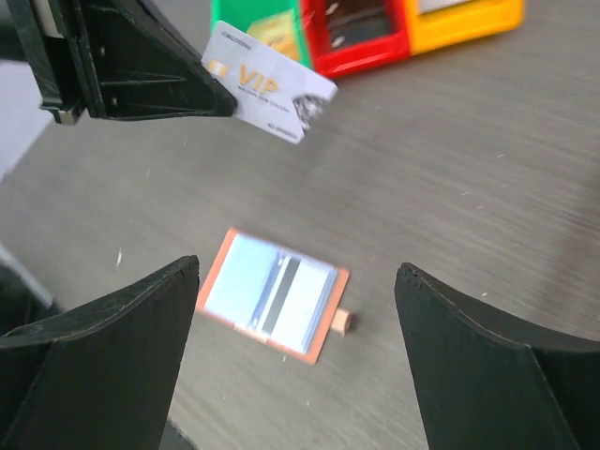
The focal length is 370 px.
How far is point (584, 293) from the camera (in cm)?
32.9
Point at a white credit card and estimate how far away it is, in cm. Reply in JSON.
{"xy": [282, 96], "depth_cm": 24.4}
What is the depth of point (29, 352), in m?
0.059
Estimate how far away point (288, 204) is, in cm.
44.8
